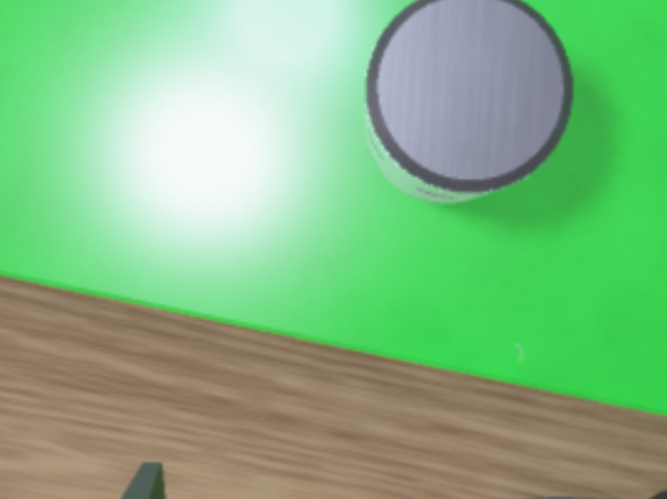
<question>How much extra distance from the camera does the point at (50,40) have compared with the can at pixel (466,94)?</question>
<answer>13cm.</answer>
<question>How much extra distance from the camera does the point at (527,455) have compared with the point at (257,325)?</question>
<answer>69cm.</answer>
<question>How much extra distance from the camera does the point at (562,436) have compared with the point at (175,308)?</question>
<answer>69cm.</answer>
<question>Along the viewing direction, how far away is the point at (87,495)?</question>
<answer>119cm, roughly.</answer>
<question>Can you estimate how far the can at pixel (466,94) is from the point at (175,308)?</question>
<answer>They're about 18cm apart.</answer>
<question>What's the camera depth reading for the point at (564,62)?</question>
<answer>It's roughly 36cm from the lens.</answer>
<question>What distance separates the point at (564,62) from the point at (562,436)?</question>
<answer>About 86cm.</answer>
